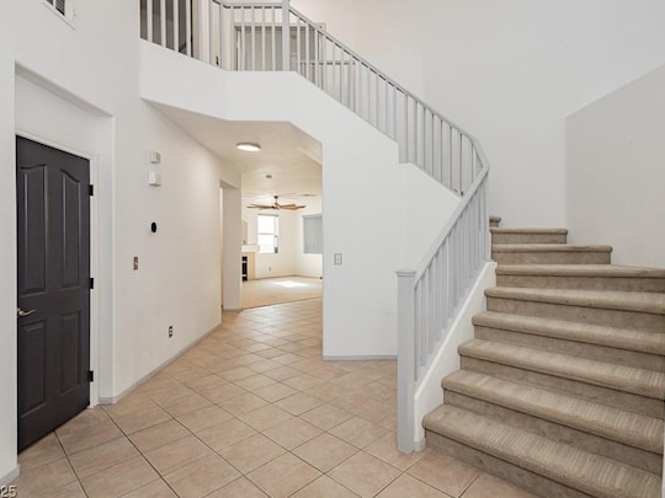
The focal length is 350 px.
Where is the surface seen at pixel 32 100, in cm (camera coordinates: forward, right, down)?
(238, -198, -99)

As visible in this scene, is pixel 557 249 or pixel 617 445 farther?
pixel 557 249

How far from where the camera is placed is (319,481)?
2.03 m

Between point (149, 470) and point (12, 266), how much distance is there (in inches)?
56.8

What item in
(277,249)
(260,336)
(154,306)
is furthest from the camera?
(277,249)

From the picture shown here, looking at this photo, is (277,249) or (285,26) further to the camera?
(277,249)

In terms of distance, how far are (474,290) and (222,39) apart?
3.66 m

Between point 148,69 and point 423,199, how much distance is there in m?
3.09

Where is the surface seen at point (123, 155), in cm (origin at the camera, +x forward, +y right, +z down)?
(316, -184, -83)

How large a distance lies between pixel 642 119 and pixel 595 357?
7.63ft

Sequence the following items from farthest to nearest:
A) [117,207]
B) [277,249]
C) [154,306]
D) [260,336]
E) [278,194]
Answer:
1. [277,249]
2. [278,194]
3. [260,336]
4. [154,306]
5. [117,207]

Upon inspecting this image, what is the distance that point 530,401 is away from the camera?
6.83ft

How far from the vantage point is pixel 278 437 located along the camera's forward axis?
8.22 feet

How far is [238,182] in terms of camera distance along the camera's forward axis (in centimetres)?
663

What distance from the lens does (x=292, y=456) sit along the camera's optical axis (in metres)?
2.27

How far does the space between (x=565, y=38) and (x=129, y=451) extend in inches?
237

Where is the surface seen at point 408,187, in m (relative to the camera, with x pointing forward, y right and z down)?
(4.01, 0.87, -0.70)

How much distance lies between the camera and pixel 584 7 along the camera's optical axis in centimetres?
408

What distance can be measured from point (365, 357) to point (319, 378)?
2.39 ft

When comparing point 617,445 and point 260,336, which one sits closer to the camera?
point 617,445

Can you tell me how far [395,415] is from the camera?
2.79 meters

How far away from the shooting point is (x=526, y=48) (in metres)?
4.53

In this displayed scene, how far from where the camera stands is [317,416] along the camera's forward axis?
280 cm
